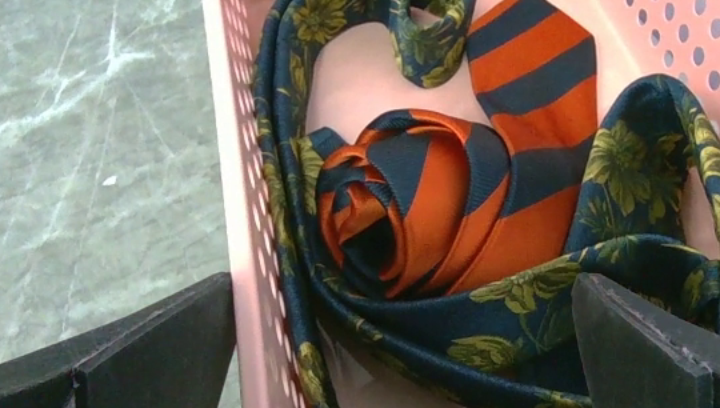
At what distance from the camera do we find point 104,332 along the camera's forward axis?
0.354ft

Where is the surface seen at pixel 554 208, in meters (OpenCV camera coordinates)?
(0.072, 0.002, 0.207)

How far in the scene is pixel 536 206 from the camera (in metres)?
0.205

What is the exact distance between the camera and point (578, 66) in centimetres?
26.8

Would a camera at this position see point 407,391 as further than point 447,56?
No

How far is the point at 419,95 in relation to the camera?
278 mm

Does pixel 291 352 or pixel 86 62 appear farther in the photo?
pixel 86 62

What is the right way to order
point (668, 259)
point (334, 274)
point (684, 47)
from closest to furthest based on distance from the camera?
1. point (668, 259)
2. point (334, 274)
3. point (684, 47)

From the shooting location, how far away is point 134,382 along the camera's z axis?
101mm

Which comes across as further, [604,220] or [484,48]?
[484,48]

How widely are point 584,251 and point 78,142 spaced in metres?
0.230

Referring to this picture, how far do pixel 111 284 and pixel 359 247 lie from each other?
10.7cm

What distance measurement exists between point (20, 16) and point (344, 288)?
25.6 centimetres

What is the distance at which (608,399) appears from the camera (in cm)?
11.5

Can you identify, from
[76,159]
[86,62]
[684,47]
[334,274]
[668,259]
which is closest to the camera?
[668,259]

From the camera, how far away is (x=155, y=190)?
0.265 meters

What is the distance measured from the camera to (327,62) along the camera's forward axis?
0.955 ft

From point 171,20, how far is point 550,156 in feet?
0.715

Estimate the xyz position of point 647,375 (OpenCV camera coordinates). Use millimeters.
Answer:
(50, 30, 94)

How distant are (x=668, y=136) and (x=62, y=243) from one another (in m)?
0.244

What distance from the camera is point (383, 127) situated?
215 mm

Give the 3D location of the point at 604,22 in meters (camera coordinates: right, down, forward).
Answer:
(0.128, -0.095, 0.290)

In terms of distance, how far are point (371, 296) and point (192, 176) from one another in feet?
0.374
